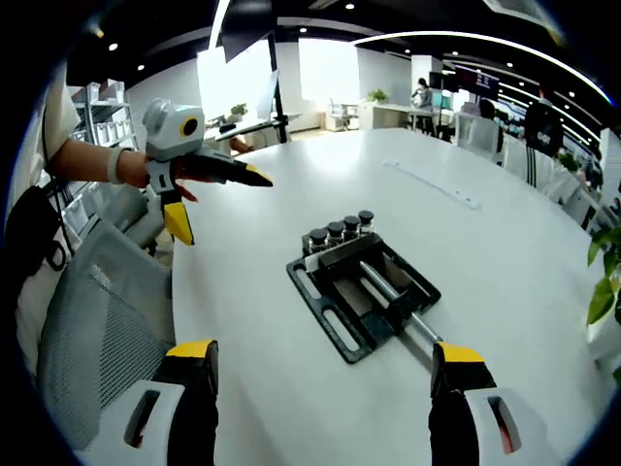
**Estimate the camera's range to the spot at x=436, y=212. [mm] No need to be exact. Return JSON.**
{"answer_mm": 355}

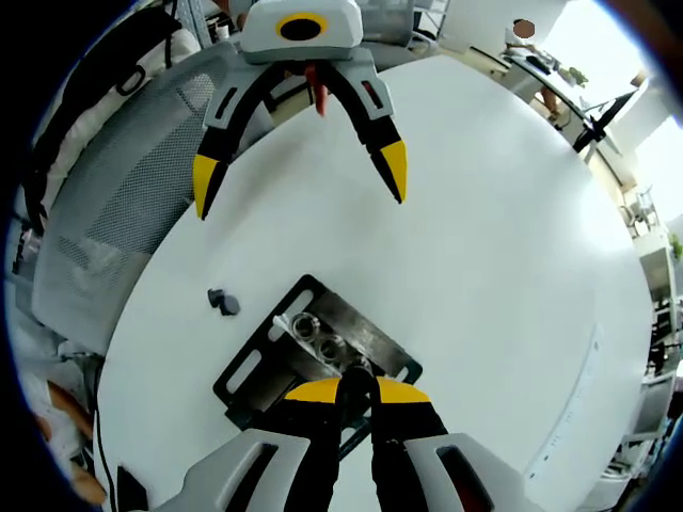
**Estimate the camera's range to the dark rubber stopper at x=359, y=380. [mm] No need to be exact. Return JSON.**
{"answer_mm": 119}

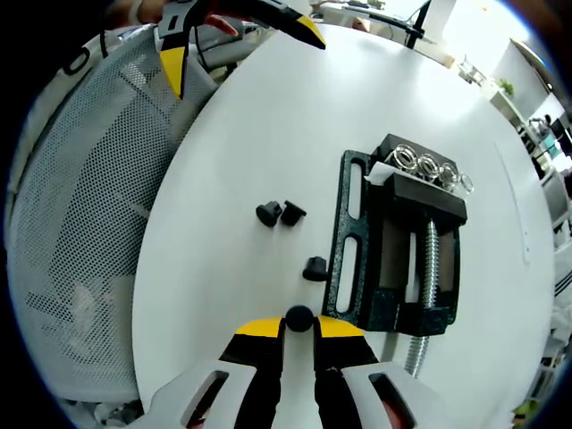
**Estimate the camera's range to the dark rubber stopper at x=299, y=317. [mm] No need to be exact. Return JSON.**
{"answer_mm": 120}

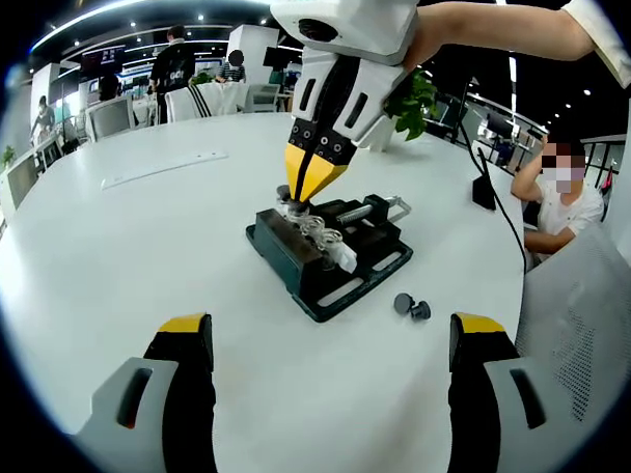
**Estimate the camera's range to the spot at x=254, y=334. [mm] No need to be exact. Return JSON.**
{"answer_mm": 152}

